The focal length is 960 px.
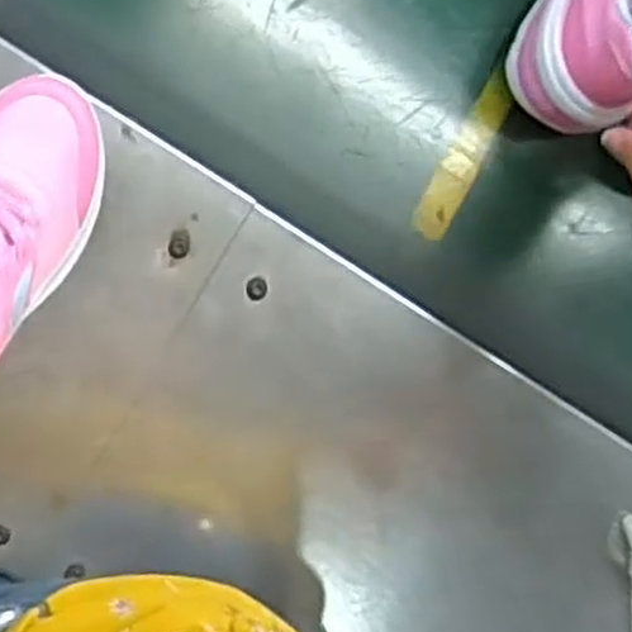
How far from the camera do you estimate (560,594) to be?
0.713 meters

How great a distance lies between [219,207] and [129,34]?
0.134 meters

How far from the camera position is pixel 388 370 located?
66.0cm

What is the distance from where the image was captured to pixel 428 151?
66.3cm

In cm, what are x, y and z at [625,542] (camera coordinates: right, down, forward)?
(20.9, 15.3, 71.8)

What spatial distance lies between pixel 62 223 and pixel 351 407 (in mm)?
242

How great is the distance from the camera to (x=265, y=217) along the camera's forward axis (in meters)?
0.605

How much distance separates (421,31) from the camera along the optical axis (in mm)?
665

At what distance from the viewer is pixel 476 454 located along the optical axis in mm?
687

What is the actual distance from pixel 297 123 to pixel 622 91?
204mm

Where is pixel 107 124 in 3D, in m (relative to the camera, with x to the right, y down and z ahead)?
(-0.130, -0.119, 0.579)

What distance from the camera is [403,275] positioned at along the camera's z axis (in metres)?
0.679

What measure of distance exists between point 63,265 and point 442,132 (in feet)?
0.924

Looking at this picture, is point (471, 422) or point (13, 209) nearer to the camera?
point (13, 209)

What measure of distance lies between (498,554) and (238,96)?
35.9cm

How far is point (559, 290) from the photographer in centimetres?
80.0

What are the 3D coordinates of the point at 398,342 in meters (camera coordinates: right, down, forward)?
(0.053, 0.016, 0.654)

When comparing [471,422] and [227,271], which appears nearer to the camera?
[227,271]

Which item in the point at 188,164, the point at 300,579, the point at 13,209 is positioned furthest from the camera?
the point at 300,579

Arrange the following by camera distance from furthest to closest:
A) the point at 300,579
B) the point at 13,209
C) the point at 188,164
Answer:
1. the point at 300,579
2. the point at 188,164
3. the point at 13,209

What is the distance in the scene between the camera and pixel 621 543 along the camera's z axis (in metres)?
0.719

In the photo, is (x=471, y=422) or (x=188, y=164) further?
(x=471, y=422)

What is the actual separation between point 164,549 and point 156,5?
35.2 centimetres
